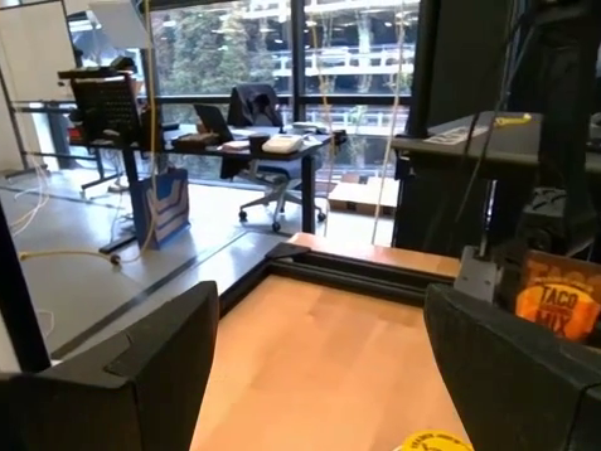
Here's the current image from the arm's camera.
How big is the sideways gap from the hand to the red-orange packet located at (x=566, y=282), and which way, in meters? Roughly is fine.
right: 0.30 m
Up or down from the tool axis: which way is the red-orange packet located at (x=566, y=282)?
down
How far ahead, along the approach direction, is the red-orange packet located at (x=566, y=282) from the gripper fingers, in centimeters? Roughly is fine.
29 cm
